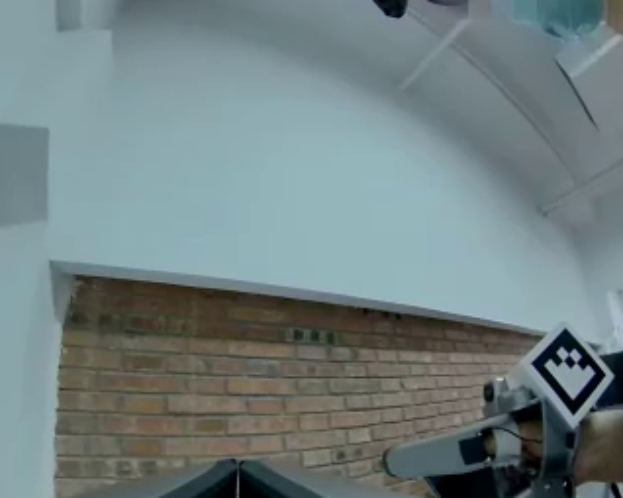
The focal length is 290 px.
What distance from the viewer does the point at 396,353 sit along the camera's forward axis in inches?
47.60

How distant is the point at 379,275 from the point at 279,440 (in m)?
0.68

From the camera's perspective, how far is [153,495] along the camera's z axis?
55 millimetres

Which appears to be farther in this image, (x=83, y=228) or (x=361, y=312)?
(x=361, y=312)

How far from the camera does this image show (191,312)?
828 mm

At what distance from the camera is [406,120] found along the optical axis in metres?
1.91

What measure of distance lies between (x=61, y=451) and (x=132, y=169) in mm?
831

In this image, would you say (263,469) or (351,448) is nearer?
(263,469)

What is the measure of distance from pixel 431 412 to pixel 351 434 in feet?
1.57

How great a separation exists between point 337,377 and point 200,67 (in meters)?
1.37

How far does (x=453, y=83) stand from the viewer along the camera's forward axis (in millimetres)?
2249

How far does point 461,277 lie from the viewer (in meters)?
1.45

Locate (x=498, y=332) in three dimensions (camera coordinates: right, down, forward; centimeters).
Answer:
(122.9, 47.3, 178.8)

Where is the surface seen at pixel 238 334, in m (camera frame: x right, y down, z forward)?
(-0.227, 0.266, 0.879)

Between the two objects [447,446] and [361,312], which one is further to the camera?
[361,312]

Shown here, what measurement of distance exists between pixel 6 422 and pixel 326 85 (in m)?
1.88

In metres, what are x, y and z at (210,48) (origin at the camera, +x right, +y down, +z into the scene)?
(-0.417, -0.971, 1.272)

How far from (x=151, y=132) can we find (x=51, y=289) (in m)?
0.59

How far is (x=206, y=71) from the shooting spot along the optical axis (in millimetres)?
1170

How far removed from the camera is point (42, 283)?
19.98 inches

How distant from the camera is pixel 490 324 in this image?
154.7cm

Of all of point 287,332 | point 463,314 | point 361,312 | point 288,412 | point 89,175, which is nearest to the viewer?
point 89,175

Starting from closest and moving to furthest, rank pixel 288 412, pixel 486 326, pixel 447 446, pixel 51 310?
pixel 447 446, pixel 51 310, pixel 288 412, pixel 486 326
